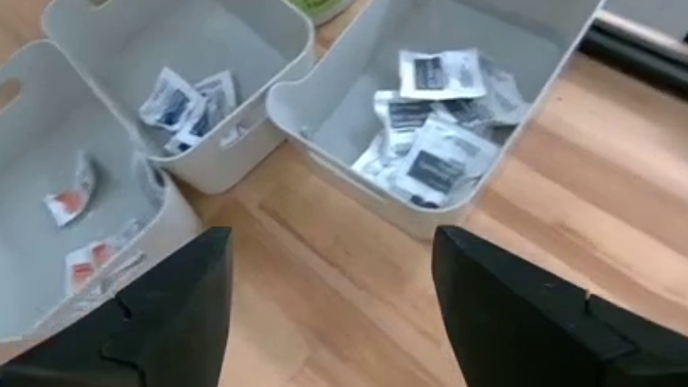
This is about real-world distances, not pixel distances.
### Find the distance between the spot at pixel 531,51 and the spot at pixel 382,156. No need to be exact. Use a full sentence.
The distance of the spot at pixel 531,51 from the spot at pixel 382,156 is about 5in.

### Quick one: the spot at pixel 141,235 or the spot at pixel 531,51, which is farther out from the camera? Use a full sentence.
As for the spot at pixel 531,51 and the spot at pixel 141,235, the farther away is the spot at pixel 531,51.

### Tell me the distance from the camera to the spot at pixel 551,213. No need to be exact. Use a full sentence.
The spot at pixel 551,213 is at a depth of 14in.

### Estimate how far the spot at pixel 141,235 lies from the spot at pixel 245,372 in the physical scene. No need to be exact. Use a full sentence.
In the real scene, the spot at pixel 245,372 and the spot at pixel 141,235 are separated by 4in, point to point.

